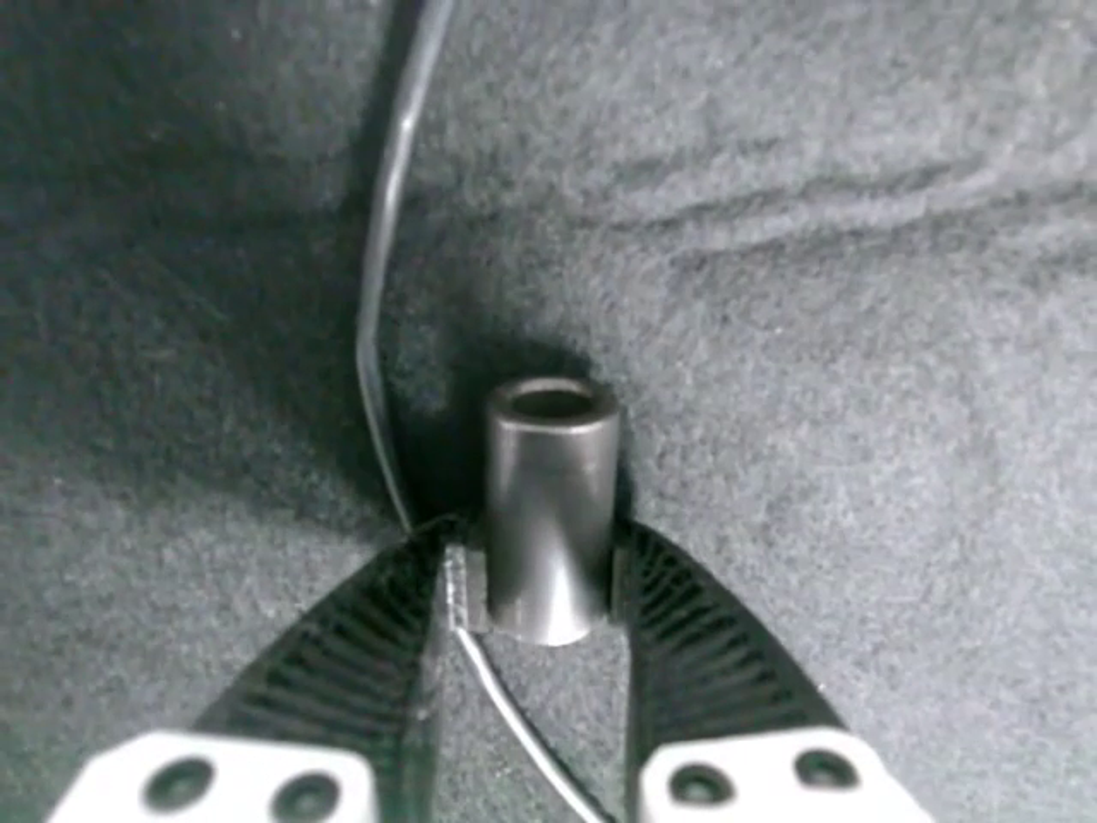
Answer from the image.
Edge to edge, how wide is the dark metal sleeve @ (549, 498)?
Approx. 2.1 cm.
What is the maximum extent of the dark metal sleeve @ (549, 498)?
Approx. 4.4 cm.
